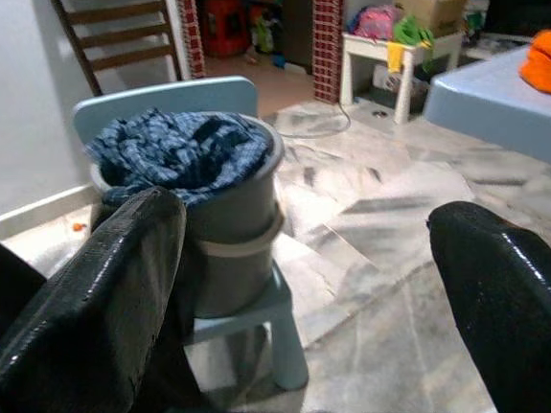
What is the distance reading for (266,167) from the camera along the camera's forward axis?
1.927 feet

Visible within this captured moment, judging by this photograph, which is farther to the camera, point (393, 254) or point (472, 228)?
point (393, 254)

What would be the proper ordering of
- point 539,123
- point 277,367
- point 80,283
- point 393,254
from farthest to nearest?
point 393,254, point 277,367, point 539,123, point 80,283

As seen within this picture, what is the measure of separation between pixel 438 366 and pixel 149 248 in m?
1.029

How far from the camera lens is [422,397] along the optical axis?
2.886 feet

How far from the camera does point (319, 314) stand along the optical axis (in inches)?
42.64

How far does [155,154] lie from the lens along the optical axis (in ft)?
2.056

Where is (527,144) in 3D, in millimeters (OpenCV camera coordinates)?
(232, -57, 354)

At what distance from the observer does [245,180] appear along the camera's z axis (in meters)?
0.556

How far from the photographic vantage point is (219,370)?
961mm

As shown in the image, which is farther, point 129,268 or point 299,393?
point 299,393

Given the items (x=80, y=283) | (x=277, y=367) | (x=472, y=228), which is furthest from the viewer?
(x=277, y=367)

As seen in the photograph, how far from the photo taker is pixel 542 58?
38.6cm

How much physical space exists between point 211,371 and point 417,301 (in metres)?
0.595

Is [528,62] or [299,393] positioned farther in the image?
[299,393]

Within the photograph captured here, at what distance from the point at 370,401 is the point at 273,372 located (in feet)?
0.749

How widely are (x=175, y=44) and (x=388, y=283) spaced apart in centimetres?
116.0

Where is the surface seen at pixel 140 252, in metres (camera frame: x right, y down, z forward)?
(-0.026, 0.009, 0.074)

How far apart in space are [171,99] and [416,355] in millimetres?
835

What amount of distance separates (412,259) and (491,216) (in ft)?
4.028

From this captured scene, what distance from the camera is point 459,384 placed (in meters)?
0.898

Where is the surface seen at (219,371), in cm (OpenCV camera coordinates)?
(-13.7, 40.6, 95.9)

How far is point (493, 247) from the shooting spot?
0.075 meters
